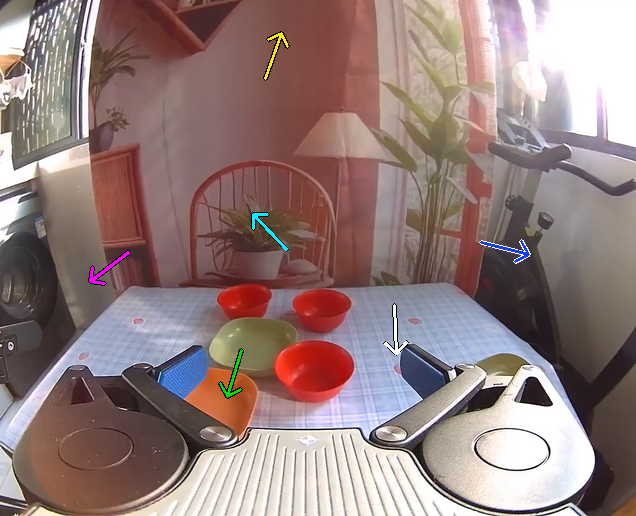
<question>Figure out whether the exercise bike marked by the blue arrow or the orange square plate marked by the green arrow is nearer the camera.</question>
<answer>orange square plate</answer>
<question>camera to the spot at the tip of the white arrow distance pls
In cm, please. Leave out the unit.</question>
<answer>51.9</answer>
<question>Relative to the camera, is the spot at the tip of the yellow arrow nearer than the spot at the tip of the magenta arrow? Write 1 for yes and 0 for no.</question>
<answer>1</answer>
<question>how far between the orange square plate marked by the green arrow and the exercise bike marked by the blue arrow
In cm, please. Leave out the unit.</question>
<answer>92.7</answer>
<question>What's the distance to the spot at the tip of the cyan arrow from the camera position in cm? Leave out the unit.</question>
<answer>79.4</answer>
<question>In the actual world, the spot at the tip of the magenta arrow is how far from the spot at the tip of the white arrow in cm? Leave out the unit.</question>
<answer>150.1</answer>
